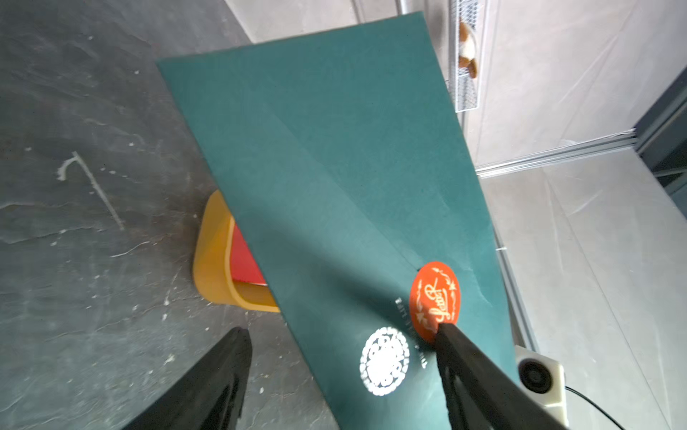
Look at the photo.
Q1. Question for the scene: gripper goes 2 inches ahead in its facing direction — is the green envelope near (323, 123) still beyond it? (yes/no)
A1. No

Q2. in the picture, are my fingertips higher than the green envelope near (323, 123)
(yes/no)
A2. No

